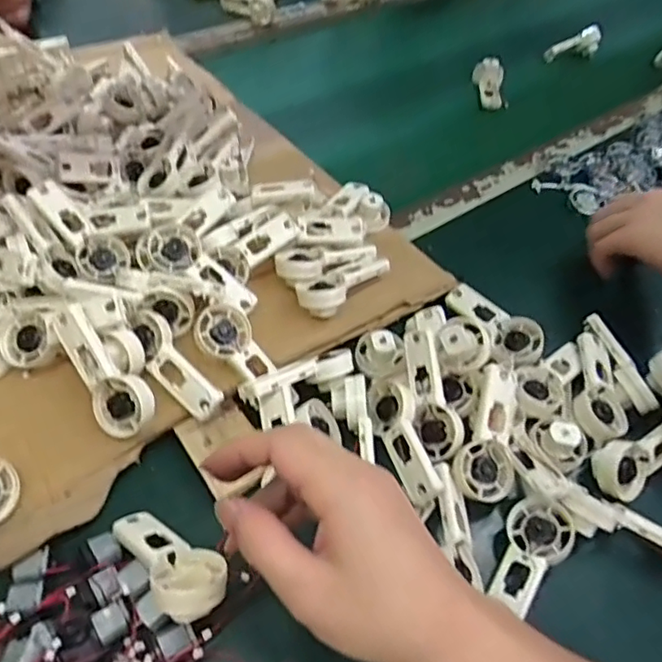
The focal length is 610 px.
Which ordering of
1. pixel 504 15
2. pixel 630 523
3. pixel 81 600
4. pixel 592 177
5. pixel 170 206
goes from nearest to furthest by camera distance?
pixel 81 600 → pixel 630 523 → pixel 170 206 → pixel 592 177 → pixel 504 15

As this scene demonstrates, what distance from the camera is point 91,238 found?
48.0cm

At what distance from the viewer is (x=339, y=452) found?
0.937ft

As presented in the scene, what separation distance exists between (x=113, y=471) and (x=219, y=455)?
14.6 cm

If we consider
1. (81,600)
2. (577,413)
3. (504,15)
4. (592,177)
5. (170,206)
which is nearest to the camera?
(81,600)

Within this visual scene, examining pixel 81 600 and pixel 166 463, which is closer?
pixel 81 600

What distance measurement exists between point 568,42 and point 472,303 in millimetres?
561

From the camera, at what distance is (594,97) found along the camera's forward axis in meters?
0.85

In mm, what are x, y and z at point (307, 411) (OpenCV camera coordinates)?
(-16, 55, 415)

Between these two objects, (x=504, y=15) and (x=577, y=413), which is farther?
(x=504, y=15)

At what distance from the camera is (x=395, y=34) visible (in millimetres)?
989

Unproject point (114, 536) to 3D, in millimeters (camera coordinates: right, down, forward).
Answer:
(-133, 126, 371)

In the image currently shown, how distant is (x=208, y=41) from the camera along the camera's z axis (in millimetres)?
821

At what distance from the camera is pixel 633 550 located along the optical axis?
0.42 metres

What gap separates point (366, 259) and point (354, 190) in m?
0.09

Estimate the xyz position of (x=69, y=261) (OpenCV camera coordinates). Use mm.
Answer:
(-206, -55, 477)

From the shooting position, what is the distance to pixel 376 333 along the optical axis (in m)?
0.47

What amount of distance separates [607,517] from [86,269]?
41.5cm

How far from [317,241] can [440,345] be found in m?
0.15

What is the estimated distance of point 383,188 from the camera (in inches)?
41.60

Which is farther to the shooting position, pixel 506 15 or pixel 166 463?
pixel 506 15

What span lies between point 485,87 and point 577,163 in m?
0.19

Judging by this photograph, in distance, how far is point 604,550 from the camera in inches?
16.58
